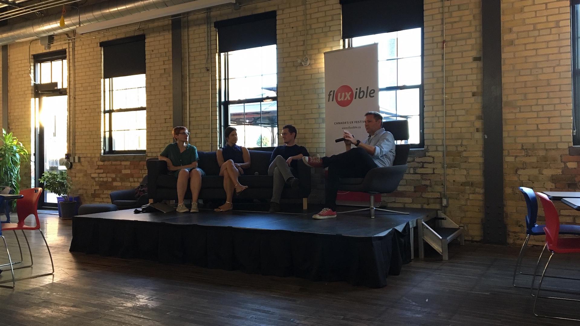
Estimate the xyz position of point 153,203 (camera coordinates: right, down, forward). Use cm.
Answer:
(-167, 50, 537)

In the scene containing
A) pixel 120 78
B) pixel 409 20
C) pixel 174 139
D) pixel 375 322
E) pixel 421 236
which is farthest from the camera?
pixel 120 78

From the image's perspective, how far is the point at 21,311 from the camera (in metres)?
2.89

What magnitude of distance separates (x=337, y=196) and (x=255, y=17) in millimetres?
3063

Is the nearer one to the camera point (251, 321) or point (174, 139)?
point (251, 321)

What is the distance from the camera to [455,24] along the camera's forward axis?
526 cm

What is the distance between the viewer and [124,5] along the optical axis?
6785 millimetres

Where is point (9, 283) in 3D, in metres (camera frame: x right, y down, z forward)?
(-2.29, 0.99, 3.60)

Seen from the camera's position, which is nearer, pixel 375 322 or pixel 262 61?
pixel 375 322

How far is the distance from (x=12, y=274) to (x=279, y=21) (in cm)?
465

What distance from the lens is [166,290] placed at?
3371 millimetres

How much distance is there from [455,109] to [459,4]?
1.25 m

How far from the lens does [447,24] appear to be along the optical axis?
17.4 ft

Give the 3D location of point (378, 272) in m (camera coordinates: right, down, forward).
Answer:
(0.67, 0.82, 3.31)

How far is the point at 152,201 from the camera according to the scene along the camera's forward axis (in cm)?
567

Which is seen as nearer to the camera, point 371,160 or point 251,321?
point 251,321

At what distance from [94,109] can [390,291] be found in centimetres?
704

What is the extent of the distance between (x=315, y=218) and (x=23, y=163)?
7598mm

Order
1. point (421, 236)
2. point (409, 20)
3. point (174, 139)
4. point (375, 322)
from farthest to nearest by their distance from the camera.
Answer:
point (174, 139), point (409, 20), point (421, 236), point (375, 322)

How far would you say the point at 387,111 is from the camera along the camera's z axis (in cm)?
581

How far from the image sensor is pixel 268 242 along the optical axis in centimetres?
384

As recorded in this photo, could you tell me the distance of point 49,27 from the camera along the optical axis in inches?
311

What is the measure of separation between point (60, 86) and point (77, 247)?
17.2ft
